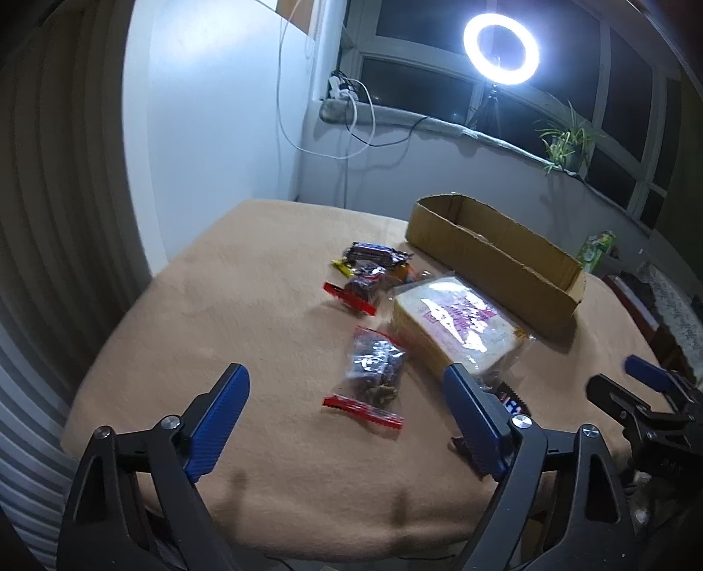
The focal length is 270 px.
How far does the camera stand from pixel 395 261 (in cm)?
27.9

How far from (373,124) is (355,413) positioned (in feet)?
2.516

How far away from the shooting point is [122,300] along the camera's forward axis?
0.293 m

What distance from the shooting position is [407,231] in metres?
0.374

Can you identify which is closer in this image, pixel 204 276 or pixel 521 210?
pixel 204 276

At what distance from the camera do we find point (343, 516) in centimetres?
11.8

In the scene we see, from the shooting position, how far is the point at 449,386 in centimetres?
9.9

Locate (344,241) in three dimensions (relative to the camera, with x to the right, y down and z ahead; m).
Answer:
(-0.003, -0.068, 0.364)

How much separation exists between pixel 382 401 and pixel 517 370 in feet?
0.501

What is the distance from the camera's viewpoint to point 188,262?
0.921 ft

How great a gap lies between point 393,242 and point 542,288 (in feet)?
0.699

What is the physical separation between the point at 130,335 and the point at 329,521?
221 millimetres

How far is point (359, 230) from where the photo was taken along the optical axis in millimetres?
396

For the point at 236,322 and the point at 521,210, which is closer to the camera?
the point at 236,322

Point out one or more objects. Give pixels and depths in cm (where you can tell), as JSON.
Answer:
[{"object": "plant", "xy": [567, 141]}, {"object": "ring light", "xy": [501, 48]}, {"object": "dark candy bar pack", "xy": [512, 400], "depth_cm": 17.2}, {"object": "open cardboard box", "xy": [497, 259], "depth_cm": 27.6}, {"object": "table", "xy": [246, 316], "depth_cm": 23.0}]

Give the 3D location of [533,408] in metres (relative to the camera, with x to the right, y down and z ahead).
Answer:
(0.170, 0.107, 0.186)

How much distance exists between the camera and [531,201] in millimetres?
727

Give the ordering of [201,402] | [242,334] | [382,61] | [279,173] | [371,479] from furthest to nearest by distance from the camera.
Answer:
[382,61] → [279,173] → [242,334] → [371,479] → [201,402]
